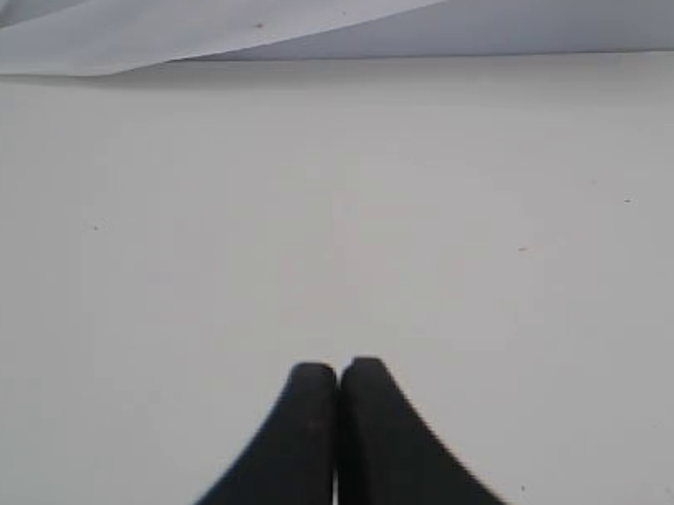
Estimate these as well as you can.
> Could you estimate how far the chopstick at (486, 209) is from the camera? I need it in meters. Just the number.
Chopstick not visible
> Point to the table, then give the depth in meters.
(136, 239), 0.474 meters
